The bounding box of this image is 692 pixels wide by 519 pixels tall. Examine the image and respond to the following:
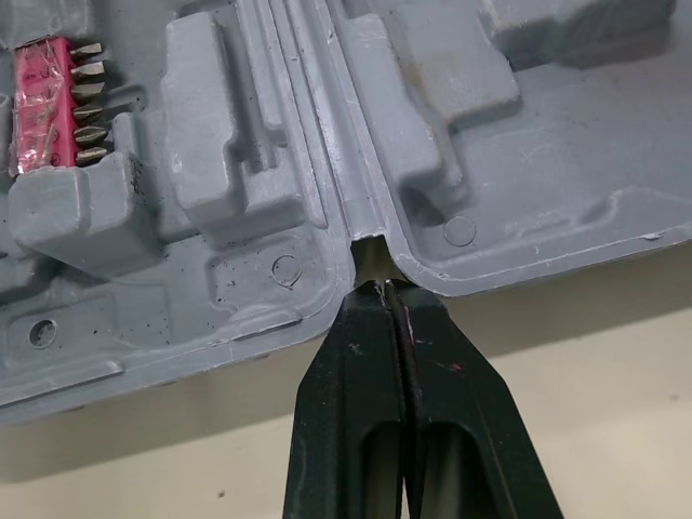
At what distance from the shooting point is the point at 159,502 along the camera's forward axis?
109 mm

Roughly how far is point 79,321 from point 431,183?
104 millimetres

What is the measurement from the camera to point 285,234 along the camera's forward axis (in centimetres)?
11.7

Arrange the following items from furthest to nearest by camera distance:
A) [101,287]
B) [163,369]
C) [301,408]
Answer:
[101,287] → [163,369] → [301,408]

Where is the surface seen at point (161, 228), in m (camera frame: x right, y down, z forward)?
(-0.053, -0.009, 0.119)

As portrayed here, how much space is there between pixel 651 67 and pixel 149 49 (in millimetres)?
154

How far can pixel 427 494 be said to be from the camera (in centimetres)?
6.2

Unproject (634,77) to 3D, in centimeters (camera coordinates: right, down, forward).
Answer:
(8.3, -5.3, 12.1)

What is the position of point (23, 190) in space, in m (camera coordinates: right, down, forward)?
(-0.087, -0.018, 0.111)

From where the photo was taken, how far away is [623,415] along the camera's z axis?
0.342ft

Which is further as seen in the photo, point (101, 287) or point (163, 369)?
point (101, 287)

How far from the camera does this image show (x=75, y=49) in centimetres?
13.1

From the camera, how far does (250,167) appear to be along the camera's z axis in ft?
0.372

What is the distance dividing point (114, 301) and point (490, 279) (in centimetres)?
10.1

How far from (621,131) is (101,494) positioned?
0.173 metres

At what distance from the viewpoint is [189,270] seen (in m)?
0.118

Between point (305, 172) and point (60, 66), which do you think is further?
point (60, 66)

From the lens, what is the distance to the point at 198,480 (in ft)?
0.359

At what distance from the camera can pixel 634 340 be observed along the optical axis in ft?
0.355

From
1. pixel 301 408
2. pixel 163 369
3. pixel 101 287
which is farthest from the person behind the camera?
pixel 101 287

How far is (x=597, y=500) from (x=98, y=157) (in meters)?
0.158

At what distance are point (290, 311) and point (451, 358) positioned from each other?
0.046 m
